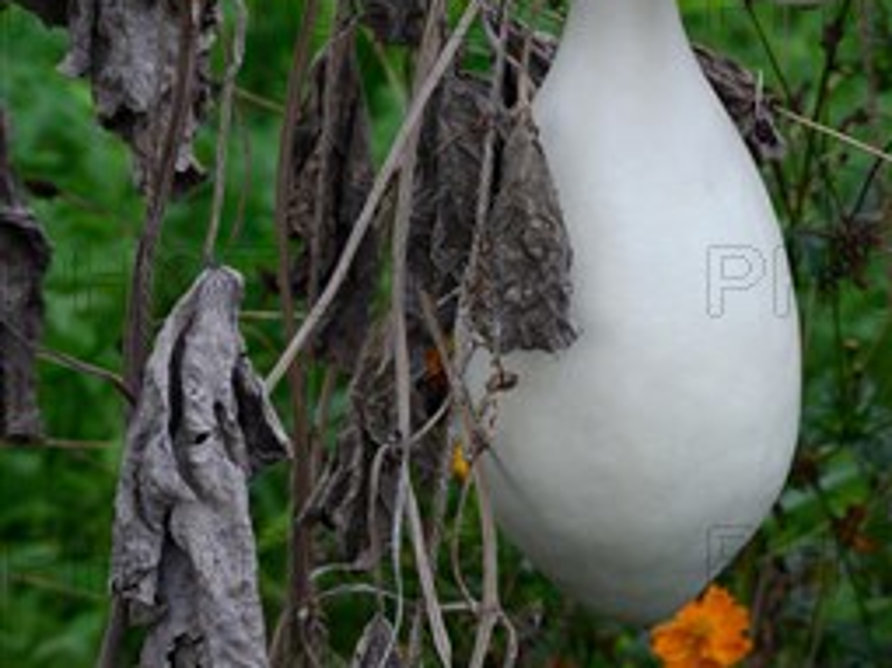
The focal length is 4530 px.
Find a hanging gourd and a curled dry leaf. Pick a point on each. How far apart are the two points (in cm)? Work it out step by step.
Hanging gourd: pixel (638, 103), depth ≈ 176.2 cm
Curled dry leaf: pixel (334, 197), depth ≈ 188.9 cm
Offset across the image ≈ 13.6 cm
Depth offset = 188.9 − 176.2 = 12.7 cm
Distance = √(offset across the image² + depth offset²) = √(13.6² + 12.7²) = 18.6 cm
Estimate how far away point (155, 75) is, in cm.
172.6
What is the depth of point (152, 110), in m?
1.73
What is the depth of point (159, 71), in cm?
172.7
